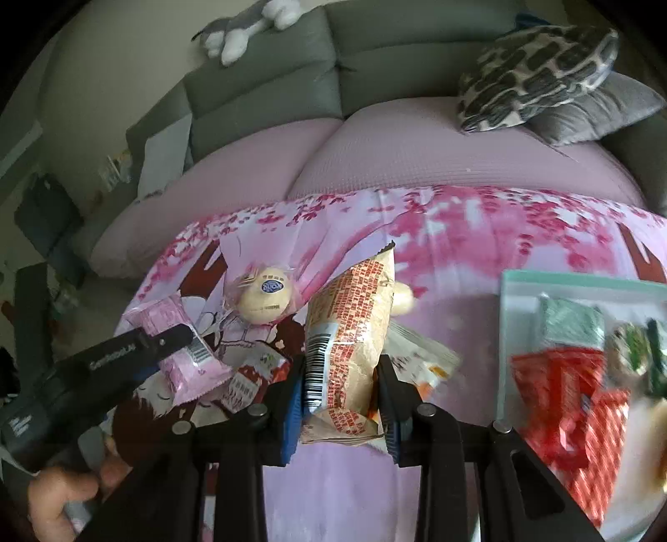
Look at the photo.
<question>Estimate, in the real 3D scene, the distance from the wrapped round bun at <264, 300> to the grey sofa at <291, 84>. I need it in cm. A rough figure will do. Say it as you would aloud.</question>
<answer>Ninety-three centimetres</answer>
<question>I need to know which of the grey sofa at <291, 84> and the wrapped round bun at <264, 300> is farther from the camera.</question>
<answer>The grey sofa</answer>
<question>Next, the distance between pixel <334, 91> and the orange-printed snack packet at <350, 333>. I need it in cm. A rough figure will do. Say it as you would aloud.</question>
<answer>Ninety-four centimetres</answer>
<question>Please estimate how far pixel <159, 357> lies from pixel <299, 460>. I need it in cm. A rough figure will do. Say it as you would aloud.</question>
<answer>Thirteen centimetres</answer>
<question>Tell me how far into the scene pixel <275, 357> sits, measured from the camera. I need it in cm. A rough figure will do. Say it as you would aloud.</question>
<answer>Twenty centimetres</answer>
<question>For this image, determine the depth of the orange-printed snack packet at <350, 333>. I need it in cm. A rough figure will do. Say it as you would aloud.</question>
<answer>Eleven centimetres</answer>
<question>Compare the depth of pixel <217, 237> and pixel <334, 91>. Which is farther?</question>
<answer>Pixel <334, 91></answer>
